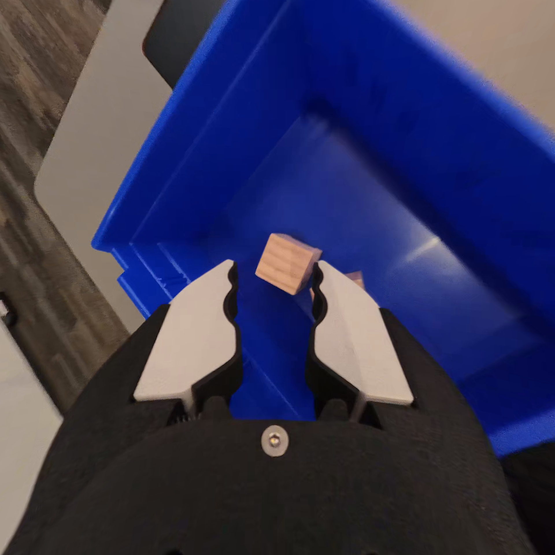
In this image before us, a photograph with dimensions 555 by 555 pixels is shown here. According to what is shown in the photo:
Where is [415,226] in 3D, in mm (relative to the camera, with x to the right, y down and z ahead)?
(111, -41, 186)

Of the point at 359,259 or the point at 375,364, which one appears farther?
the point at 359,259

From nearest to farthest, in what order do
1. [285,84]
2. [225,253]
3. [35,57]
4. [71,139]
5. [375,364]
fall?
[375,364] → [285,84] → [225,253] → [71,139] → [35,57]

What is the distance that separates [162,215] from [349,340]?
0.601ft

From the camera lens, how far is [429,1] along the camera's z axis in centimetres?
16.6

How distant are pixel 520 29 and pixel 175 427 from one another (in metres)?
0.286

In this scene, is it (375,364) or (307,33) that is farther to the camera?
(307,33)

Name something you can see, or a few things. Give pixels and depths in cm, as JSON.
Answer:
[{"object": "blue bin", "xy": [375, 99], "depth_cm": 14.0}, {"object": "bare wooden cube", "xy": [285, 264], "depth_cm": 18.6}]

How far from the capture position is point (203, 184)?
0.649ft

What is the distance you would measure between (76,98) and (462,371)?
51.8 cm

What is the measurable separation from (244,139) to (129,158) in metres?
0.182

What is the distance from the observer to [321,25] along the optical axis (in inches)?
5.05

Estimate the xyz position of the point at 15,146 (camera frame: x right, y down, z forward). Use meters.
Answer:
(-1.753, -0.878, 1.559)

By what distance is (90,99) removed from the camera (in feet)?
0.945

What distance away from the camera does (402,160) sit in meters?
0.167

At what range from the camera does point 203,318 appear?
86mm

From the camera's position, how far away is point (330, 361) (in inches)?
2.81

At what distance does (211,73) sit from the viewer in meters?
0.133
